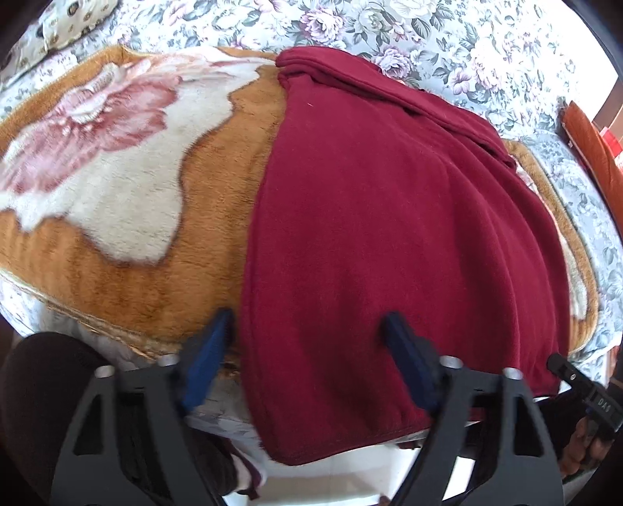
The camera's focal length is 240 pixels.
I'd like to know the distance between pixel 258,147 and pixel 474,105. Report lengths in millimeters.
507 millimeters
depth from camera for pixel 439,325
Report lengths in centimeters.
11.5 centimeters
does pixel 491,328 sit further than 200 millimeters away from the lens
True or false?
false
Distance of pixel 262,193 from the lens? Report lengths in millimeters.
126 millimeters
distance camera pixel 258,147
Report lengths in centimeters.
16.1 centimeters
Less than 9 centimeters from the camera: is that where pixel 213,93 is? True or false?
false
